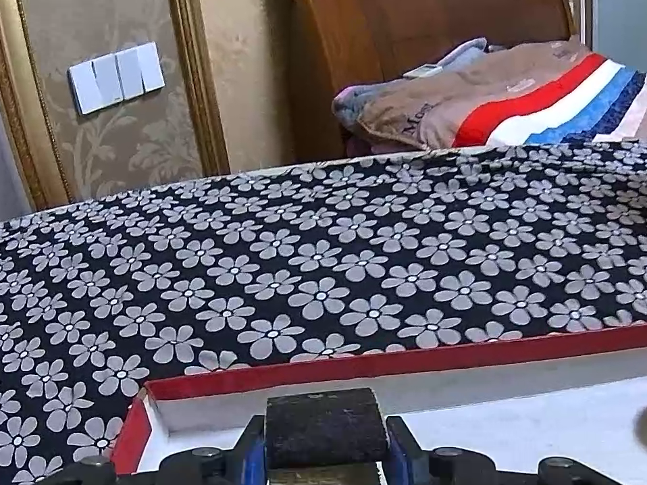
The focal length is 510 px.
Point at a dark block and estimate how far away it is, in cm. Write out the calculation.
Pixel: (329, 428)
Edges: (265, 434), (382, 423)
Size in pixels = sqrt((382 - 265)^2 + (434 - 423)^2) = 118 px
Real size ≈ 3.2 cm
Depth = focal length * real size / size in pixels = 510 * 3.2 / 118 = 13.8 cm
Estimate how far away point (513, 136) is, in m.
0.889
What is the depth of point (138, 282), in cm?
37.1
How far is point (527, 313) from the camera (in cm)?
29.7
